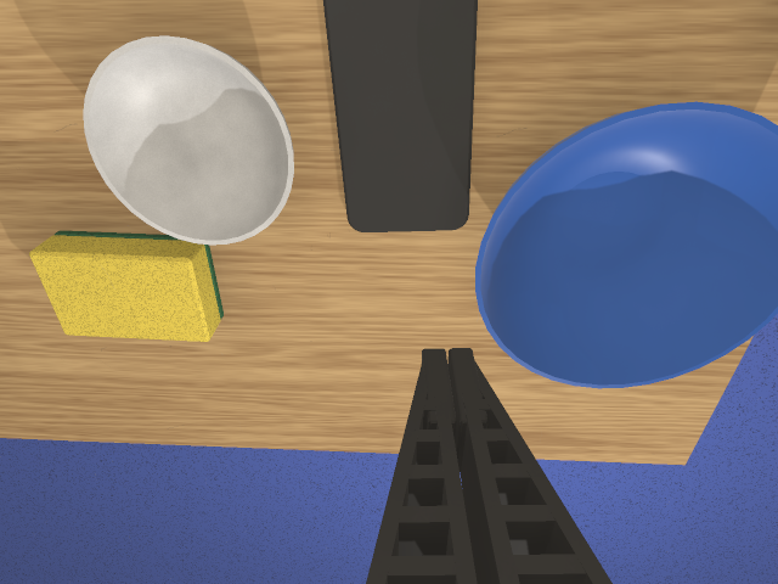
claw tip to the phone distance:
0.168 metres
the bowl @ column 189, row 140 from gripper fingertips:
0.219 metres
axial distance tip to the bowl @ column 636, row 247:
0.159 metres
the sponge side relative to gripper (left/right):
left
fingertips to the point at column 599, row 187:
0.193 metres
